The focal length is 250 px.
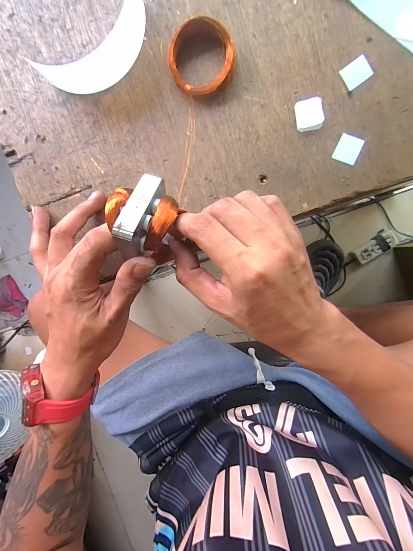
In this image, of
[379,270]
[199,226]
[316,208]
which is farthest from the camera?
[379,270]

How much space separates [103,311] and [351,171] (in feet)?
0.803

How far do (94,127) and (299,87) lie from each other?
0.188m

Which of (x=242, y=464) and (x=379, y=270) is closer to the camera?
(x=242, y=464)

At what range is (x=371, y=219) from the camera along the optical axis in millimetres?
676

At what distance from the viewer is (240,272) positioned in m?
0.153

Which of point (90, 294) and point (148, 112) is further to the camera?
point (148, 112)

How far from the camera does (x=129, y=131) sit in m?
0.229

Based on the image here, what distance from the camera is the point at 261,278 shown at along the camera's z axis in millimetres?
152

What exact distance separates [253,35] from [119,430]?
50.3cm

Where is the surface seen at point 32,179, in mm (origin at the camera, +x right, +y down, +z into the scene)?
(-171, -94, 241)

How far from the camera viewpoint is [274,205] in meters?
0.181

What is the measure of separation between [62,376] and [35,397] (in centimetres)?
2.7

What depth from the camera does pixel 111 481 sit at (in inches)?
33.57

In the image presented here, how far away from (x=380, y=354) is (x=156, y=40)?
1.107ft

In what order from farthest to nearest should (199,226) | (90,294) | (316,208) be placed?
1. (316,208)
2. (90,294)
3. (199,226)

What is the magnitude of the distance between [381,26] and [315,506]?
0.398 metres

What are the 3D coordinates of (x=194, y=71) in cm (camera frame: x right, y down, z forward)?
(-1.0, -18.1, 21.9)

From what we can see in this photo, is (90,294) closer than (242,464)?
Yes

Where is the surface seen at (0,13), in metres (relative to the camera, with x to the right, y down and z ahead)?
(-0.188, -0.239, 0.225)

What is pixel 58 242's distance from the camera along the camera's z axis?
8.27 inches

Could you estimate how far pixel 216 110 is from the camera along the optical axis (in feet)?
0.725

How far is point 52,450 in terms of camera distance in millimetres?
230
